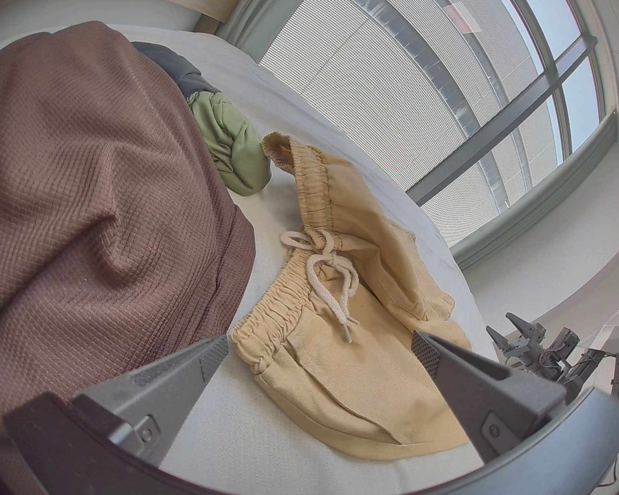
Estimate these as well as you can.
Q1. The surface at (238, 295) or the surface at (283, 228): which one is farther away from the camera?
A1. the surface at (283, 228)

Q2. how far away is the surface at (340, 171) from the camera in this shot
A2. around 172 millimetres

Q3. In three-dimensional space, how far apart are the surface at (419, 127) and the surface at (340, 171)?
A3. around 1305 millimetres

